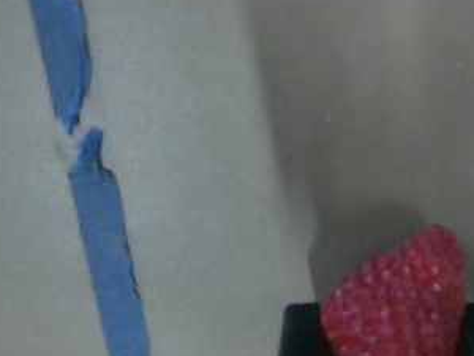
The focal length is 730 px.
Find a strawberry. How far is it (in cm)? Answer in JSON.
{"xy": [394, 329], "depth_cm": 13.8}
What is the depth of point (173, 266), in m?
0.158
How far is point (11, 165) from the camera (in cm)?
14.9
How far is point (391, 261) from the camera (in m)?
0.150
